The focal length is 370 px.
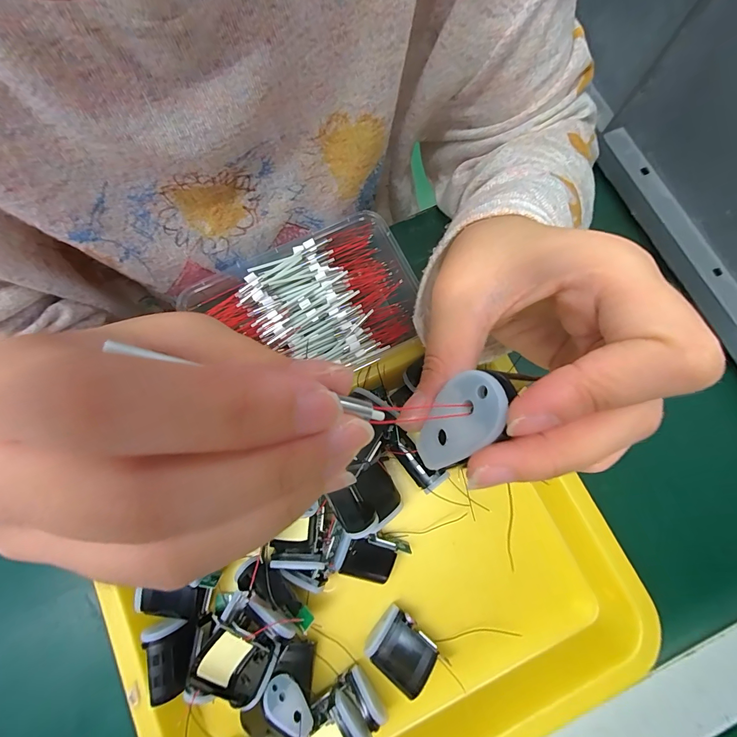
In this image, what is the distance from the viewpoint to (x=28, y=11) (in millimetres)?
132

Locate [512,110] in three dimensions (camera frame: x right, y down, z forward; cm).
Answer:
(9.3, -16.6, 23.6)

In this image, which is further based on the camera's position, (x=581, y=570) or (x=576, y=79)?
(x=581, y=570)

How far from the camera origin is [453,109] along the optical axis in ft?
0.807

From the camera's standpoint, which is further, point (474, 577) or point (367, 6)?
point (474, 577)

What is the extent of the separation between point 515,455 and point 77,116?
0.717ft

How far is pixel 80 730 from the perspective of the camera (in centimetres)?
26.7

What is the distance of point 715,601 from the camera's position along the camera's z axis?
27.0cm

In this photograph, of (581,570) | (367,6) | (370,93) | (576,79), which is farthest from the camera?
(581,570)

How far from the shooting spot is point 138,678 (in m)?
0.238

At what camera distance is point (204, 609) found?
260 millimetres

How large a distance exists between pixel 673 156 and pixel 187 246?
36.8cm

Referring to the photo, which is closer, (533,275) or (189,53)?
(533,275)

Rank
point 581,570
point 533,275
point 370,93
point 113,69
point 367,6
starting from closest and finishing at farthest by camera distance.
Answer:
1. point 533,275
2. point 113,69
3. point 367,6
4. point 370,93
5. point 581,570

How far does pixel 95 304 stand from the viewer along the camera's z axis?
0.807ft

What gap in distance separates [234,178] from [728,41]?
31.8cm

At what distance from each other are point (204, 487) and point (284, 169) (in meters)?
0.223

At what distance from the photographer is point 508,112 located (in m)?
0.239

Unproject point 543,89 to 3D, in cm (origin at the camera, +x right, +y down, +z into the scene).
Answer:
(10.9, -17.4, 23.0)

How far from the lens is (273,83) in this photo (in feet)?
0.593

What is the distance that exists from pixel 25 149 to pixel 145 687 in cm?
31.3

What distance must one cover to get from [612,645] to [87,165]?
41.3 centimetres

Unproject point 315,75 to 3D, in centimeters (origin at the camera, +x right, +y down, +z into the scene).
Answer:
(-2.8, -15.5, 19.4)
